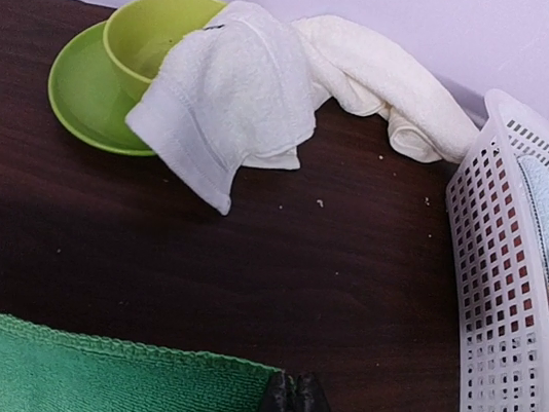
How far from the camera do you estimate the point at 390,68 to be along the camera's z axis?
274 mm

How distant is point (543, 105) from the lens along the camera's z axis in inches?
12.62

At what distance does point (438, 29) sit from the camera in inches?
10.76

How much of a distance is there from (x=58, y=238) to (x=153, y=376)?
4.80 inches

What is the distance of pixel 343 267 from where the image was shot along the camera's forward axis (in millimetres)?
239

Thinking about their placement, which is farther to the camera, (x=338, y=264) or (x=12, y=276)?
(x=338, y=264)

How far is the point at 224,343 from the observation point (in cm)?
19.0

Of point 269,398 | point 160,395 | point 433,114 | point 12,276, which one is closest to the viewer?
point 269,398

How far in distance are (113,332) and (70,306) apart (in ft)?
0.096

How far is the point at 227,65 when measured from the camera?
0.186 m

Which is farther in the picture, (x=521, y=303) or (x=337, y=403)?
(x=337, y=403)

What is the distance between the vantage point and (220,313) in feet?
0.649

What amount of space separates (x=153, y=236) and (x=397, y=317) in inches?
6.96

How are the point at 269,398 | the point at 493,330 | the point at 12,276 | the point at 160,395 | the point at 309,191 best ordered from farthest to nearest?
the point at 309,191 → the point at 493,330 → the point at 12,276 → the point at 160,395 → the point at 269,398

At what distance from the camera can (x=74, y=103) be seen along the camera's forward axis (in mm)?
210

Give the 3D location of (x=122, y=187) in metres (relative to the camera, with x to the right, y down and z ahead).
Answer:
(-0.098, -0.012, 0.211)

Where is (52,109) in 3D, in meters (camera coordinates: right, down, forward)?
(-0.165, -0.070, 0.216)

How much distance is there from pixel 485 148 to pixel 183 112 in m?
0.222

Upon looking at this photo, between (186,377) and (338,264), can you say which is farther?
(338,264)

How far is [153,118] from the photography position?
0.167m

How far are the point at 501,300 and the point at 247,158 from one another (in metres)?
0.203

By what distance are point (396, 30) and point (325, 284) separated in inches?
9.36

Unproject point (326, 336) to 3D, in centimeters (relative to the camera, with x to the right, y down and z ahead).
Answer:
(3.3, 8.4, 21.2)
